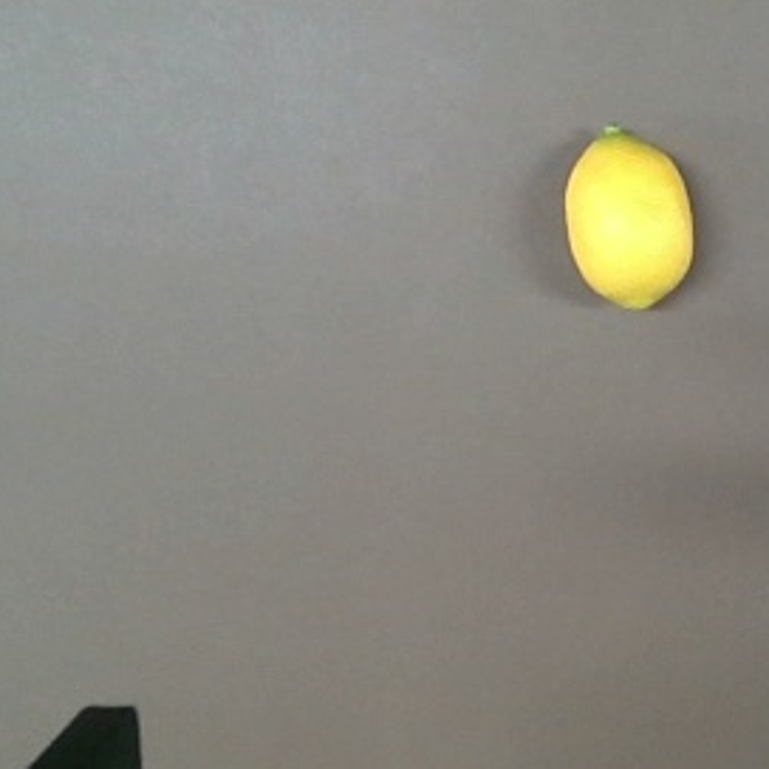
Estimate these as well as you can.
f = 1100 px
- longest side of the lemon (metres): 0.09
- width across the lemon (metres): 0.06
